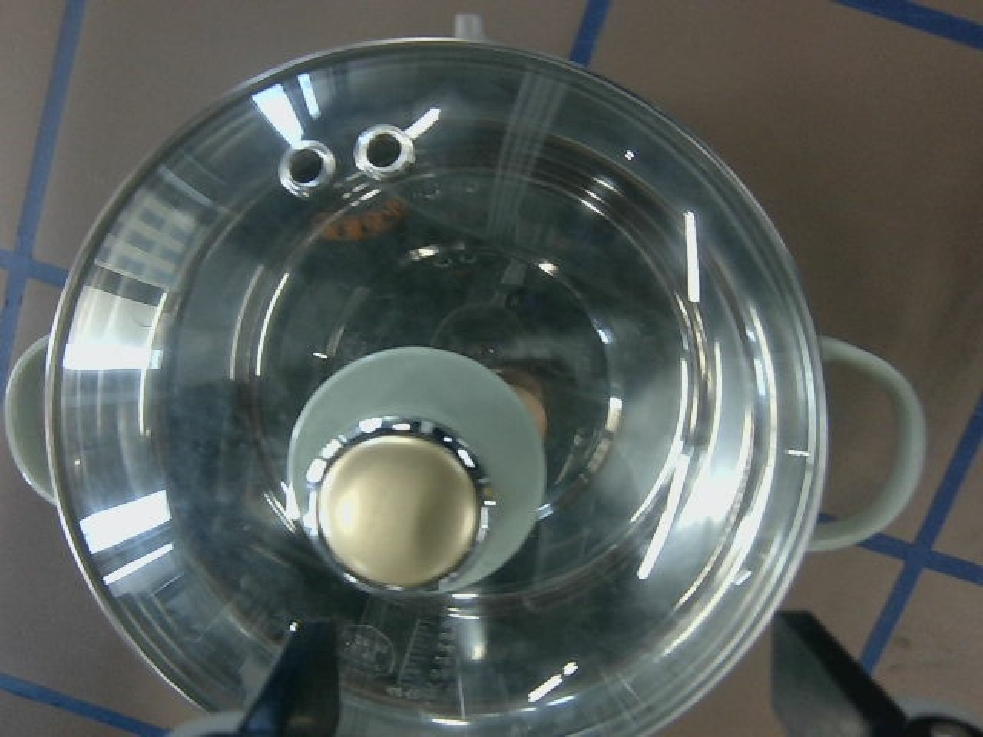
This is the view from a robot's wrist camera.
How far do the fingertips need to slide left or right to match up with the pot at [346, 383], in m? 0.05 to the left
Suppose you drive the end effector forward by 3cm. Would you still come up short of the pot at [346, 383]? no
